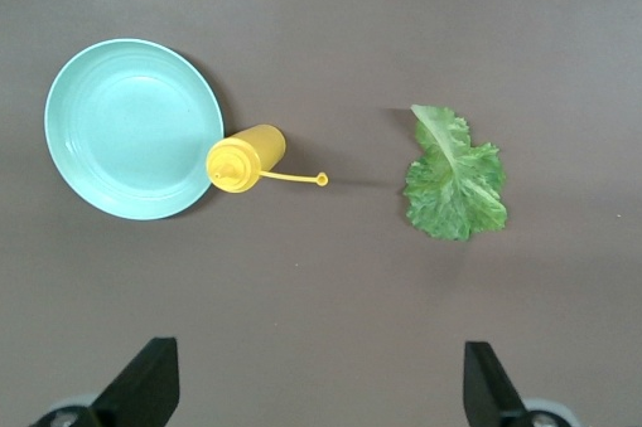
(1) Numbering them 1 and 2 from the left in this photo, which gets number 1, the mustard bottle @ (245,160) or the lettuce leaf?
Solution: the mustard bottle
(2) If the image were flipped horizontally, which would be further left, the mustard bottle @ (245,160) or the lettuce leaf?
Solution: the lettuce leaf
